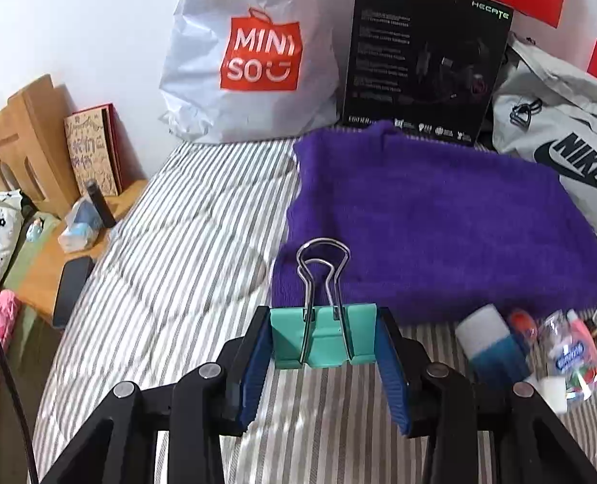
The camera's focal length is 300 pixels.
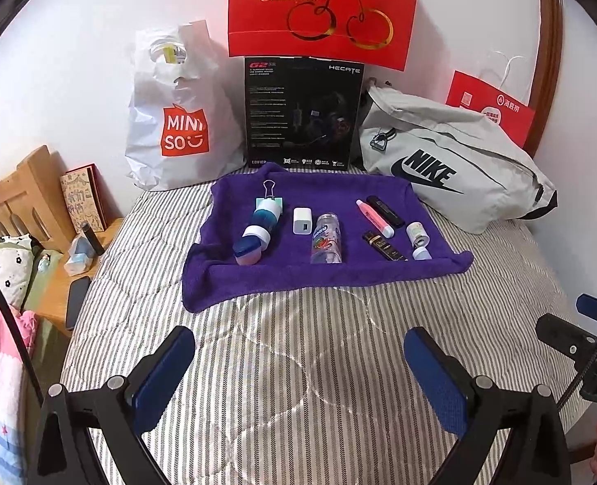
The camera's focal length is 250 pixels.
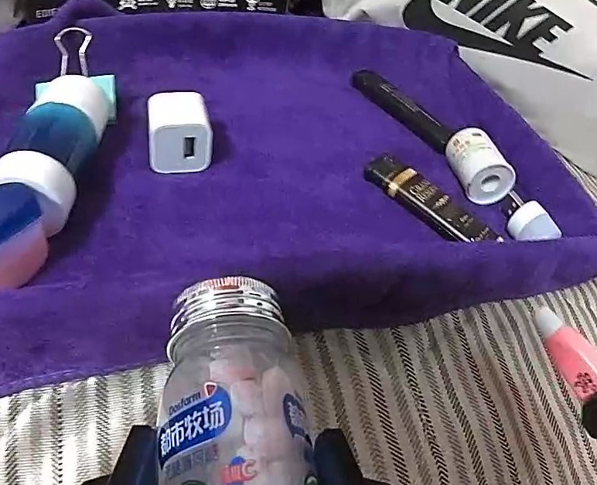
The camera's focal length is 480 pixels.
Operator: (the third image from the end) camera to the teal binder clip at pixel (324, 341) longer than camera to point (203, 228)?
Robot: no
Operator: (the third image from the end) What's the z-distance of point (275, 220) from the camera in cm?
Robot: 27.8
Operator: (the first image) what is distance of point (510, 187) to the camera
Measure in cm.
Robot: 30.3
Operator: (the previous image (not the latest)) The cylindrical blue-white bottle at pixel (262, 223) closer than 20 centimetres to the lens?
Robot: no
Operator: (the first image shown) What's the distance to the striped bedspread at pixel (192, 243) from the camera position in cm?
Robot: 26.1
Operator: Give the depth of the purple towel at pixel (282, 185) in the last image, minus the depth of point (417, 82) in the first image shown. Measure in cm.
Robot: -10.9
